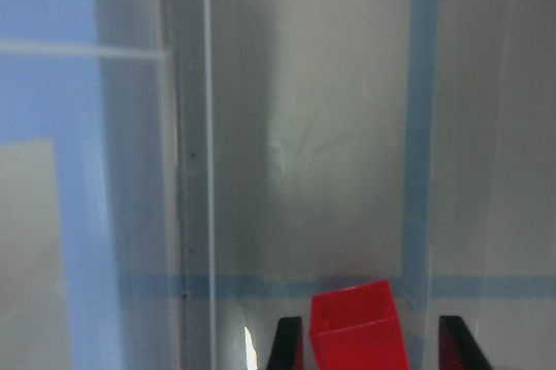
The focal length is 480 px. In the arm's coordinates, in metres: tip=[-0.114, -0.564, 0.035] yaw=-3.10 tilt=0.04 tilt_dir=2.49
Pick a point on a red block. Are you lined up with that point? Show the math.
Red block: pixel (361, 349)
Going straight down, the gripper lands at: (369, 339)
Error right in the image ≈ -0.002 m
Error up in the image ≈ -0.003 m
Image right, in the arm's axes = (cos(yaw), sin(yaw)) = (cos(-3.10), sin(-3.10)) = (-0.999, -0.042)
Image up, in the arm's axes = (-sin(yaw), cos(yaw)) = (0.042, -0.999)
Move = error right × image right + error up × image up = -0.002 × (-0.999, -0.042) + (-0.003) × (0.042, -0.999) = (0.002, 0.003) m
Target = tip + move = (-0.114, -0.564) + (0.002, 0.003) = (-0.112, -0.561) m
Length of the move = √(0.002² + 0.003²) = 0.004 m
Lined up (within 0.02 m)? 0.004 < 0.02, so yes
